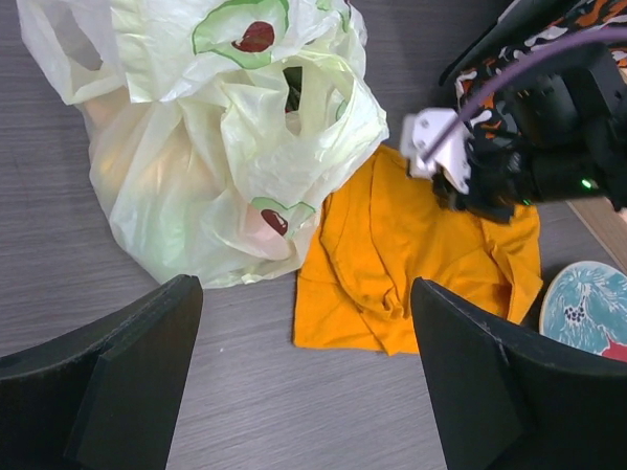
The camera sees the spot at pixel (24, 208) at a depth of 36.8 centimetres.
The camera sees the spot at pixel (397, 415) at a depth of 43.4 centimetres.
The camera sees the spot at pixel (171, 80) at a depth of 18.4 centimetres.
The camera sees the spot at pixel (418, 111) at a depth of 54.6 centimetres.
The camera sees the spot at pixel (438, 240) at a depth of 49.3 centimetres.
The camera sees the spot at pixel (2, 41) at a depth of 39.7 centimetres.
